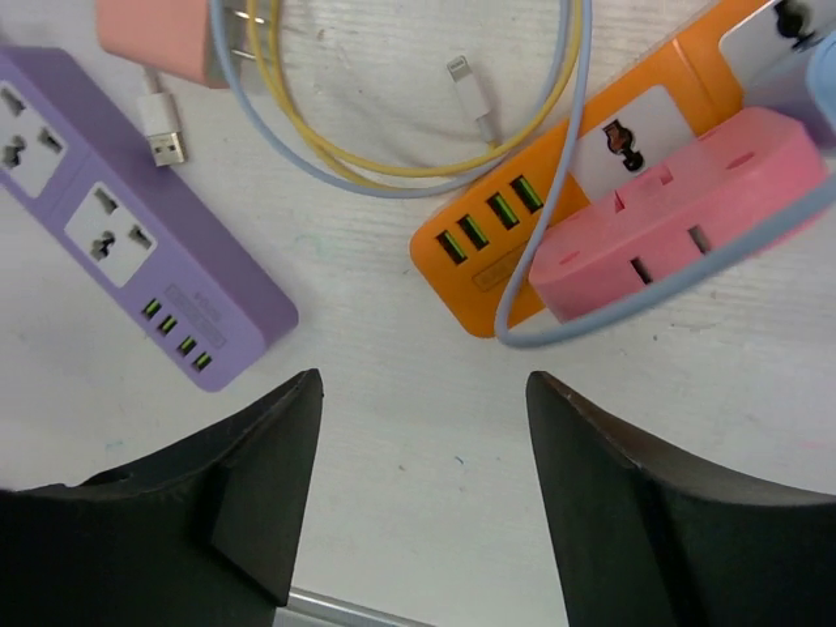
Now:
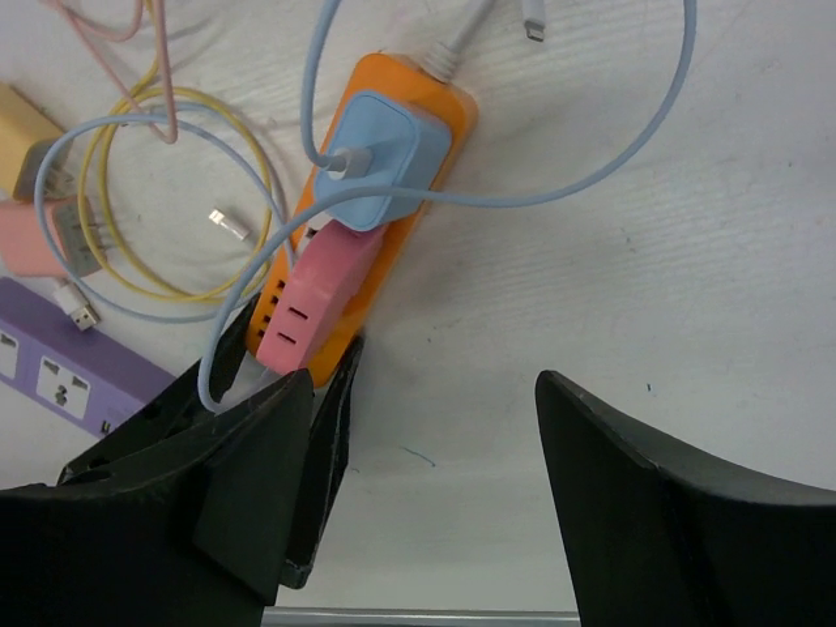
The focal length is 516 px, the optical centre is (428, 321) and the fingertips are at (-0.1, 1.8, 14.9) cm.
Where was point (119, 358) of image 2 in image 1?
[200, 222]
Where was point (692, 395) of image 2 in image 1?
out of view
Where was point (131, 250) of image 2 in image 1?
[283, 76]
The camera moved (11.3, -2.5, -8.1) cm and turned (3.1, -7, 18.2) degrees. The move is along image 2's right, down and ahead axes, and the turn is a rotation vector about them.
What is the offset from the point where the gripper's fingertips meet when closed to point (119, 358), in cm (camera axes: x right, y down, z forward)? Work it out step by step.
Same point in image 1: (200, 222)
Lens distortion: small
With the camera's turn undone = (200, 222) rotated by (-3.1, 7, -18.2) degrees = (258, 317)
Disparity in x = 258 - 119 = 139 px
Pixels from centre = 258 - 428 = -170 px
Depth = (focal length × move right - pixels from centre × move ahead) / disparity = (516 × 11.3 - (-170) × (-8.1)) / 139 = (5830.8 - 1377) / 139 = 4453.8 / 139 = 32.0 cm
Right of the camera ≈ -19.4 cm
Down from the camera ≈ 2.3 cm
Offset = (right, down, depth) - fingertips = (-19.4, 2.3, 32.0) - (-0.1, 1.8, 14.9) = (-19.3, 0.5, 17.1) cm
Between the fingers? no
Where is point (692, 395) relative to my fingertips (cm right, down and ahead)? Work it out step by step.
Same point in image 1: out of view, so can't triangulate
Estimated depth ≈ 25.1 cm
Right of the camera ≈ 13.0 cm
Down from the camera ≈ 3.6 cm
Offset = (right, down, depth) - fingertips = (13.0, 3.6, 25.1) - (-0.1, 1.8, 14.9) = (13.1, 1.8, 10.2) cm
Between the fingers? no
